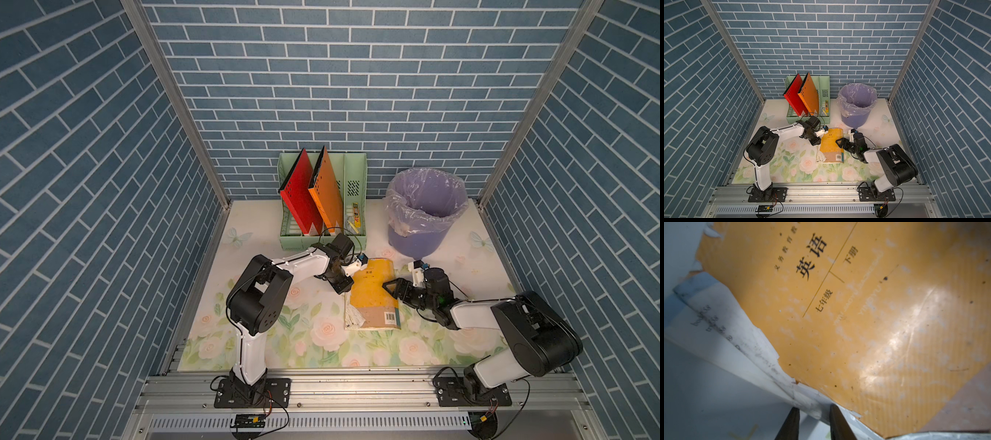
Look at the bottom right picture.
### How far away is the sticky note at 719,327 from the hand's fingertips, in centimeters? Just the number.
8.5

